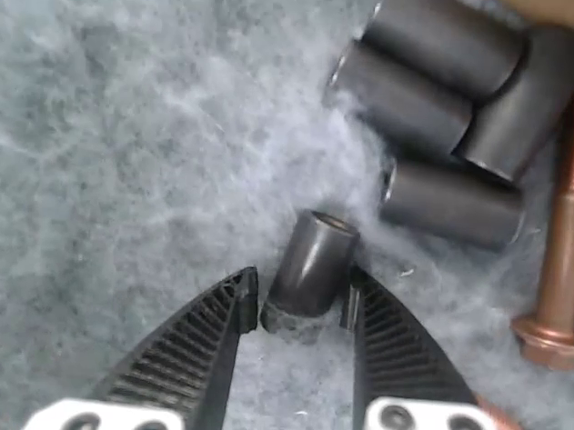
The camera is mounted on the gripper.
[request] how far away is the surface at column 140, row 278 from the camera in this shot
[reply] 13.4 cm
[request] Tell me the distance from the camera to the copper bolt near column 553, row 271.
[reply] 11.4 cm
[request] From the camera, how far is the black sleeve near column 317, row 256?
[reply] 11.1 cm
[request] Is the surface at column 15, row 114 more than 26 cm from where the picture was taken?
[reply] No
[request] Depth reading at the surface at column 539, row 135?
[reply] 10.2 cm
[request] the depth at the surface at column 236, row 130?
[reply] 12.3 cm
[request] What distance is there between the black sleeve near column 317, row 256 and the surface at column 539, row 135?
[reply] 6.4 cm
